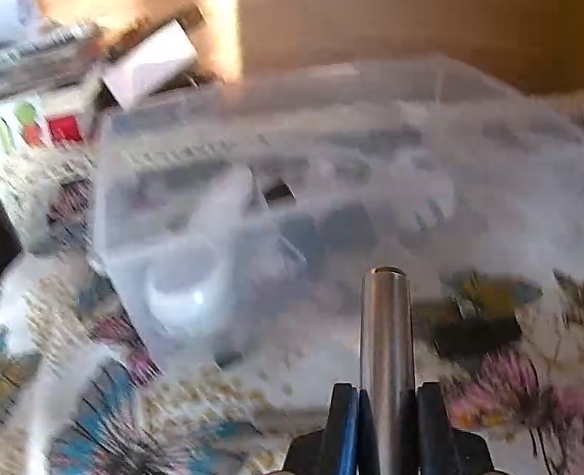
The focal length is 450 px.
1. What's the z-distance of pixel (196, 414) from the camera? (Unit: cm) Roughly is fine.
about 18 cm
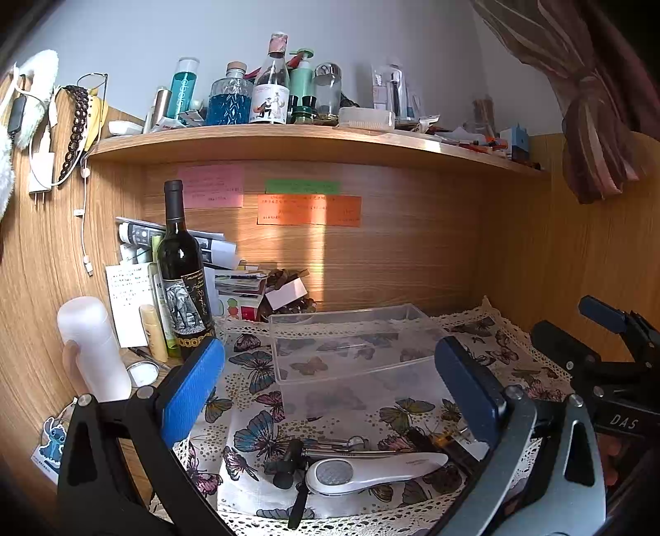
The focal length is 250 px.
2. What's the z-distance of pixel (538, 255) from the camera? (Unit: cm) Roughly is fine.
about 36 cm
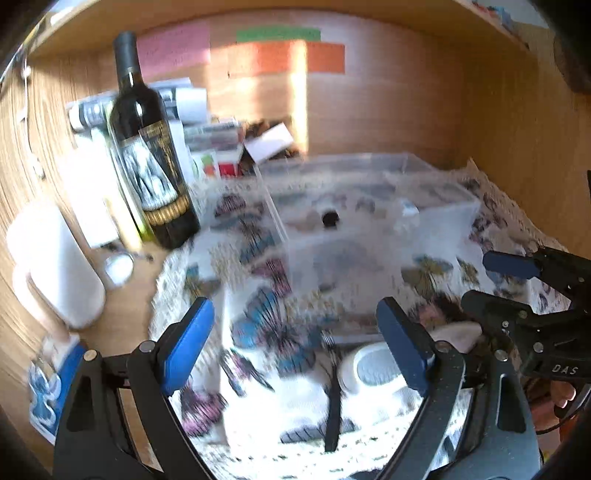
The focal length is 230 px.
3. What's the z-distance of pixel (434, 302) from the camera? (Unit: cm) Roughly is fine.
about 20 cm
